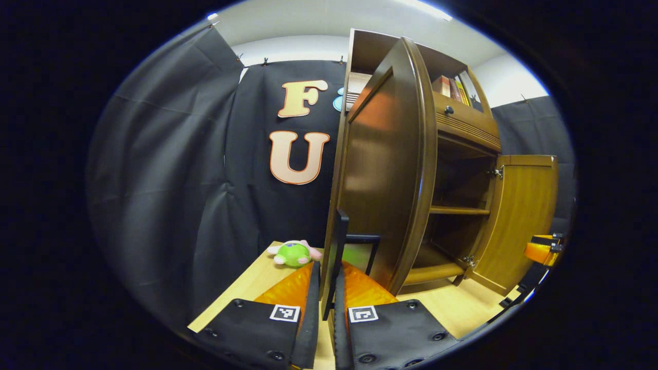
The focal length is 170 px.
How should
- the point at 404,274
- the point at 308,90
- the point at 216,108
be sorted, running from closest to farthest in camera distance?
1. the point at 404,274
2. the point at 216,108
3. the point at 308,90

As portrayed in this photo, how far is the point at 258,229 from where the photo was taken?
0.959 m

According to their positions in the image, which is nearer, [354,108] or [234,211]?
[354,108]

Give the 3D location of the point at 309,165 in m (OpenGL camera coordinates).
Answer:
(-0.097, 0.129, -0.832)

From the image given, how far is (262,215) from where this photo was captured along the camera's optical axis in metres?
0.931

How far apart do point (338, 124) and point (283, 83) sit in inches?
20.22

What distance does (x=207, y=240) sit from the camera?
0.616 m

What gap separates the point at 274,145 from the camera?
84.9 cm

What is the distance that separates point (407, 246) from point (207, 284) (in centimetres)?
95.8

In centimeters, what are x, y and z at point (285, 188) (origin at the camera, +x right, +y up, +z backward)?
(-23.8, -0.7, -88.5)

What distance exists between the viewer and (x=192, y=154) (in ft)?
1.797

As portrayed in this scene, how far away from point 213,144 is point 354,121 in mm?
756

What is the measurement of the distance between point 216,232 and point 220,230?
3.3 centimetres

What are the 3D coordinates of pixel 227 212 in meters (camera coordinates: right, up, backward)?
(-0.555, -0.158, -0.776)

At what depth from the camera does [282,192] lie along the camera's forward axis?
2.925 feet

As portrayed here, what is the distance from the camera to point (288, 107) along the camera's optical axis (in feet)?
2.719

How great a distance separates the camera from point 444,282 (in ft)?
1.460

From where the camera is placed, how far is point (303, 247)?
0.612 m

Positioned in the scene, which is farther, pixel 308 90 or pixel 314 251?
pixel 308 90

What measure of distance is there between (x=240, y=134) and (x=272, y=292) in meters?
0.967

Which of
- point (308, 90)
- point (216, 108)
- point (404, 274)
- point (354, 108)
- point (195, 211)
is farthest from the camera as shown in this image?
point (308, 90)

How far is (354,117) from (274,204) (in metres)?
0.760

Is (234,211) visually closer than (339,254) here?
No
